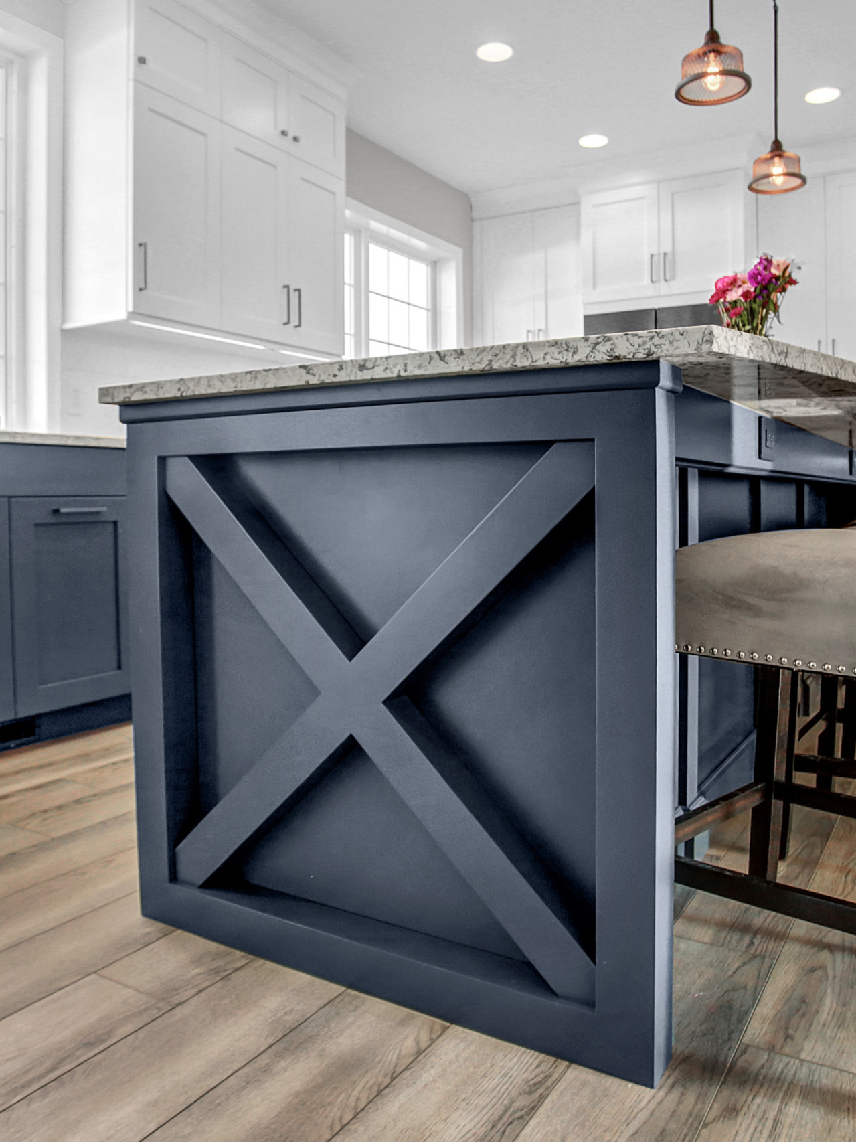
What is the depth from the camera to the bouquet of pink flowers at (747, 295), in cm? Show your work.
Edge pixels: (770, 255), (728, 328)
Actual size across the view ≈ 20.0 cm
Size in pixels = √((770 - 728)² + (328 - 255)²) = 84 px
Focal length ≈ 910 px
Depth = focal length · actual size / size in pixels = 910 · 20.0 / 84 = 216.7 cm
